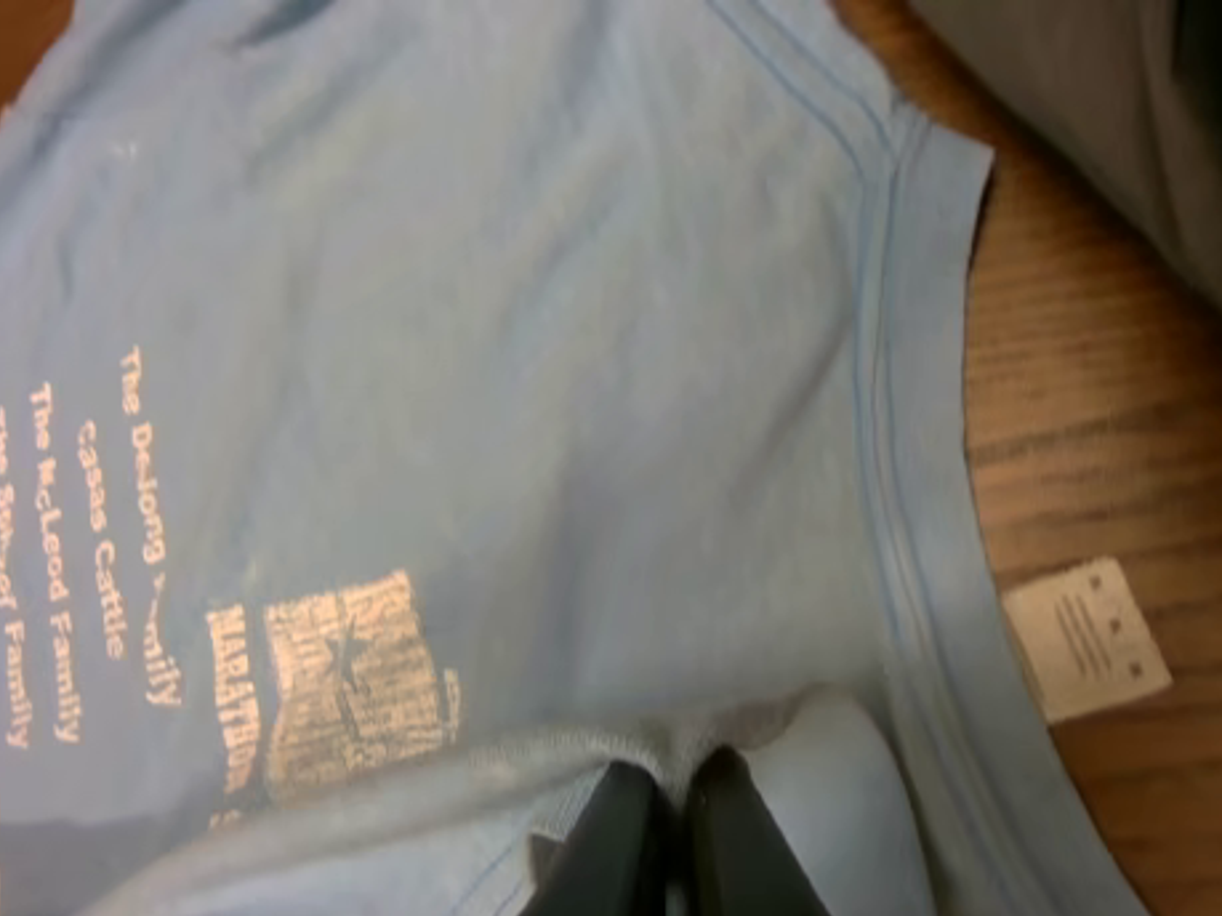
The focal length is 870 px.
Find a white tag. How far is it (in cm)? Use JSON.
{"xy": [1087, 643], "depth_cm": 16.7}
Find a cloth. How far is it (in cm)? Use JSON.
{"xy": [395, 411], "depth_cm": 23.1}
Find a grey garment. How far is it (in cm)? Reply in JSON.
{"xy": [1068, 57], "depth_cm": 14.1}
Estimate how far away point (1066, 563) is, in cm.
17.1
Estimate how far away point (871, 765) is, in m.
0.172
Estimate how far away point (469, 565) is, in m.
0.215
